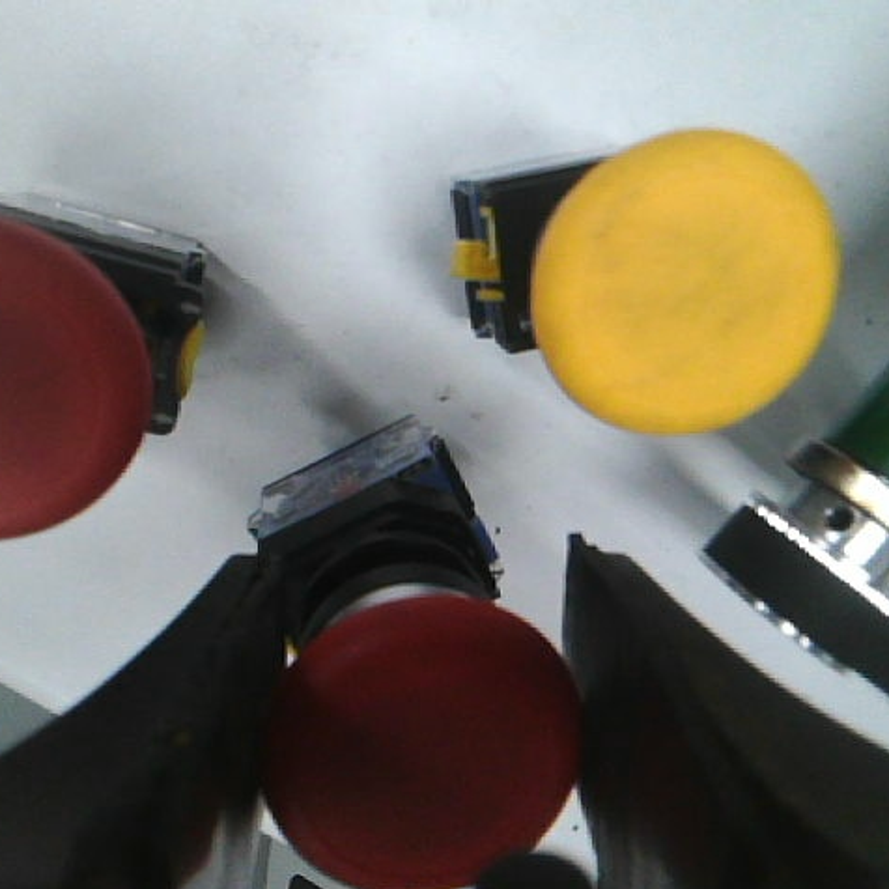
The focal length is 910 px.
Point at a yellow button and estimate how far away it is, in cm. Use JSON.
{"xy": [688, 262], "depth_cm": 11.0}
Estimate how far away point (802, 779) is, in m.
0.069
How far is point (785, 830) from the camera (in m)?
0.064
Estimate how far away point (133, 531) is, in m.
0.188
